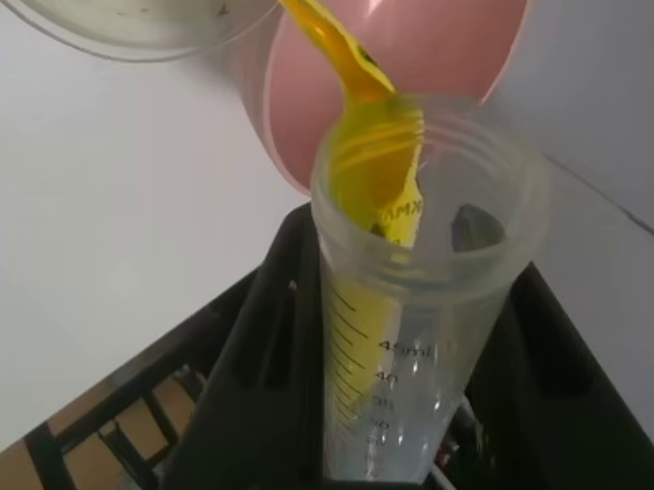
From where the picture was taken, the tilted yellow tube located at x=361, y=340 is about 97mm away.
From where the picture was taken, the surface at x=17, y=96 is about 214mm away.
From where the picture was taken, the surface at x=108, y=138 is about 251mm away.
From where the picture was taken, the surface at x=629, y=318 is about 409mm away.
From where the picture was taken, the surface at x=93, y=121 is about 241mm away.
From where the picture was taken, the surface at x=605, y=224 is about 395mm away.
